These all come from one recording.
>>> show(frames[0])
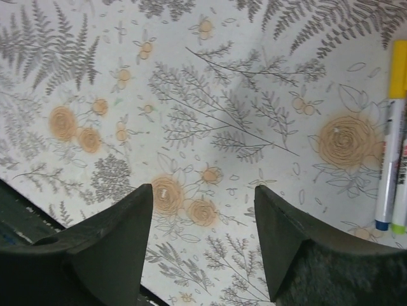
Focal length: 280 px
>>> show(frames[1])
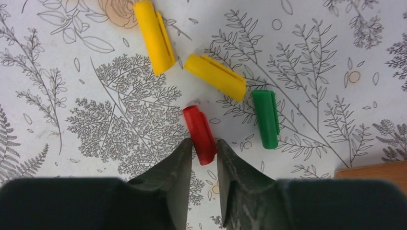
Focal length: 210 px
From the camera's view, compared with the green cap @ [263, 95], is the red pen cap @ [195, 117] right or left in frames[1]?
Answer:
Left.
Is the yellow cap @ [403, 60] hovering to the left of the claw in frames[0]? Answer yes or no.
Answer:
No.
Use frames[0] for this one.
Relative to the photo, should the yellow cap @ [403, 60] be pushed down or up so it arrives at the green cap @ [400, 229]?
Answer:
Down.
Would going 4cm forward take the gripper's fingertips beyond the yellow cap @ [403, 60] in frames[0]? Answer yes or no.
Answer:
No.
